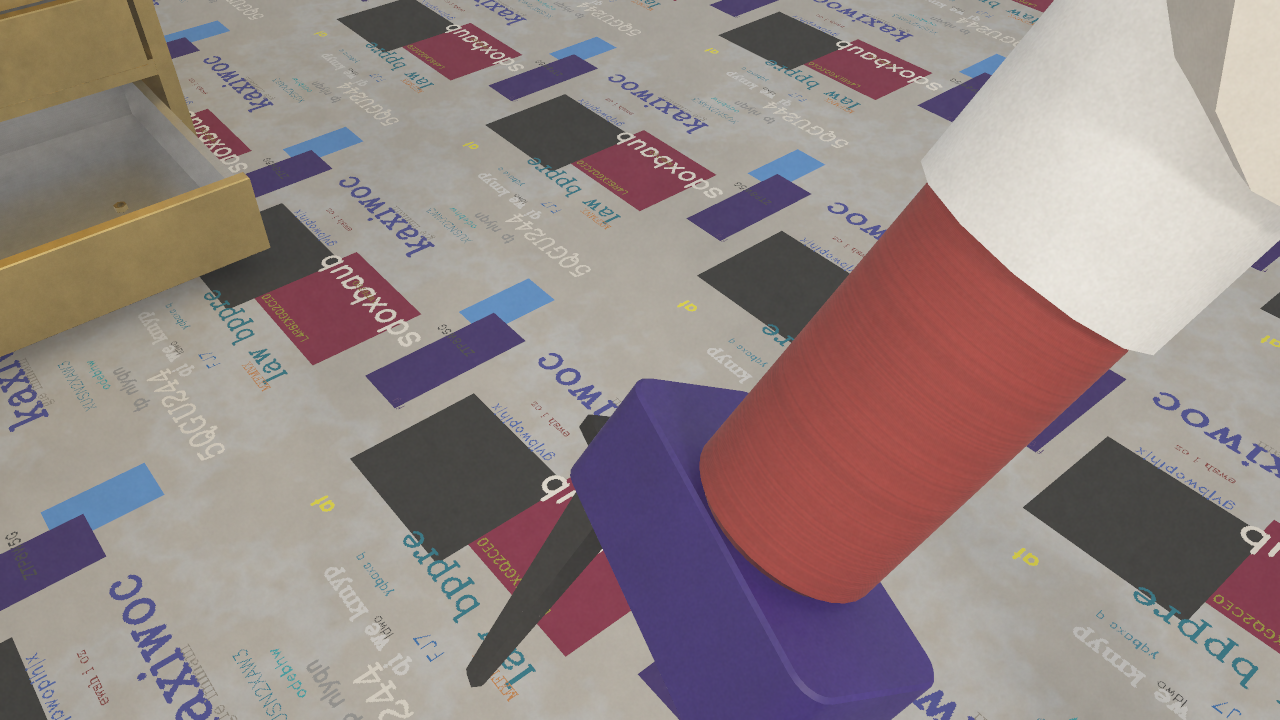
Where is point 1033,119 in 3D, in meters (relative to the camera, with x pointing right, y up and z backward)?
(0.062, 0.038, -0.162)

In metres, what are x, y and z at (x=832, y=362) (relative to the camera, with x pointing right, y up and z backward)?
(0.036, 0.000, -0.191)

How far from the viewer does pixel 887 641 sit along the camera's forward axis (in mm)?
215

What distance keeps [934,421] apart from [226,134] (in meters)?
0.981

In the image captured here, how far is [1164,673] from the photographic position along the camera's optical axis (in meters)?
0.580

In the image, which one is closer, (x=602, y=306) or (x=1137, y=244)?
(x=1137, y=244)

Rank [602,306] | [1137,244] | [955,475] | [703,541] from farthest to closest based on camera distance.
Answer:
[602,306], [703,541], [955,475], [1137,244]

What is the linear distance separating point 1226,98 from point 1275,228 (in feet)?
0.117

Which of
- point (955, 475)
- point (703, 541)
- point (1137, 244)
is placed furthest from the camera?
point (703, 541)

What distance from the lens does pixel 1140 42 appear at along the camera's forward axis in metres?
0.151

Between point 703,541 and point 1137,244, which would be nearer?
point 1137,244

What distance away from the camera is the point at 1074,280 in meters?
0.162

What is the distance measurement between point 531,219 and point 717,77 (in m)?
0.320

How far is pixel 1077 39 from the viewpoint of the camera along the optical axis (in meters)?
0.159

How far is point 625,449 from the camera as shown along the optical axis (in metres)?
0.234

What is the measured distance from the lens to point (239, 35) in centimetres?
117.7

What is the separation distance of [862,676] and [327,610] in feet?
1.567

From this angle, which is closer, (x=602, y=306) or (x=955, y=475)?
(x=955, y=475)

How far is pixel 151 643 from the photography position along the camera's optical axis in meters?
0.594

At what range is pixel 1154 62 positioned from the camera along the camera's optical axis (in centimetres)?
15.0

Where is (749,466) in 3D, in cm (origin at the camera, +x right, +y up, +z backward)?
(2.2, -2.1, -20.3)

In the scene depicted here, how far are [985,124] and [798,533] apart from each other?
8.2cm

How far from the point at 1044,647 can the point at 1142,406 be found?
9.20 inches
